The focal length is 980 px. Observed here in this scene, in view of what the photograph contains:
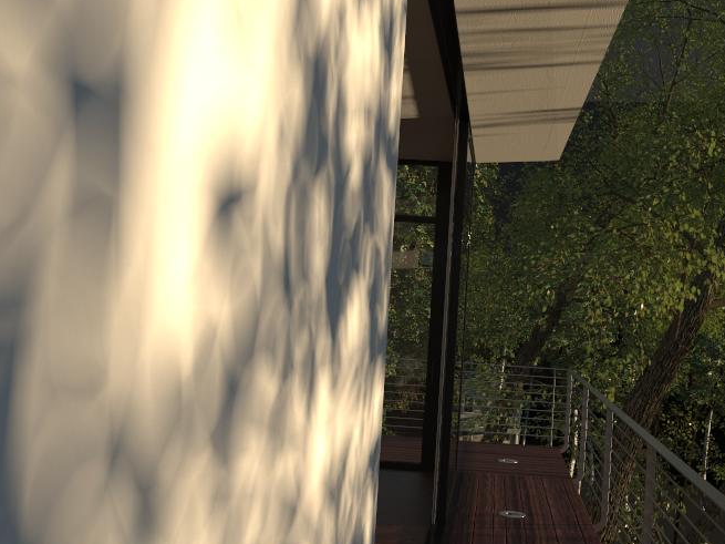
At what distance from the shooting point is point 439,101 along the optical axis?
18.1 ft

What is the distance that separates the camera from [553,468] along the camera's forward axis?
8.19 meters

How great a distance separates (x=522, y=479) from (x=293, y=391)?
742 centimetres

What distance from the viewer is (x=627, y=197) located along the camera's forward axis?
12.3 m

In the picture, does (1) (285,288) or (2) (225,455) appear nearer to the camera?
(2) (225,455)

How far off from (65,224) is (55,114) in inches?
0.9

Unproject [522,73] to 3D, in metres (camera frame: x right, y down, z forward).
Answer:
(0.83, -1.03, 5.03)

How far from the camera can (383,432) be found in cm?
785

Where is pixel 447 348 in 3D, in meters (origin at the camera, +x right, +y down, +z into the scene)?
(0.52, 0.47, 5.99)

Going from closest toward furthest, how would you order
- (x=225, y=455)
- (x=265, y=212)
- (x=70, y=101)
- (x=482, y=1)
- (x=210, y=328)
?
1. (x=70, y=101)
2. (x=210, y=328)
3. (x=225, y=455)
4. (x=265, y=212)
5. (x=482, y=1)

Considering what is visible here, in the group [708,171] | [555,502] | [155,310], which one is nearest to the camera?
[155,310]

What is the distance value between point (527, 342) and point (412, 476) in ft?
34.4

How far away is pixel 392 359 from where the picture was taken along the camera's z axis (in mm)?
7856

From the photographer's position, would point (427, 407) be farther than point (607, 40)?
Yes

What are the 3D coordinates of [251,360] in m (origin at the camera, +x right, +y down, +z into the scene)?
(-0.04, 0.03, 0.37)

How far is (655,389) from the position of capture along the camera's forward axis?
10.4 meters

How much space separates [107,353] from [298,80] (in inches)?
8.5

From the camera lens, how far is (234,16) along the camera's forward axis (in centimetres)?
32

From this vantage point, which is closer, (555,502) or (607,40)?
(607,40)

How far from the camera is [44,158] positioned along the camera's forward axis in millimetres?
197

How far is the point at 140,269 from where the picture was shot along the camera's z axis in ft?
0.83

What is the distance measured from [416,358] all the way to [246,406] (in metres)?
7.51

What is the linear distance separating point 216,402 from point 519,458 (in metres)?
8.59
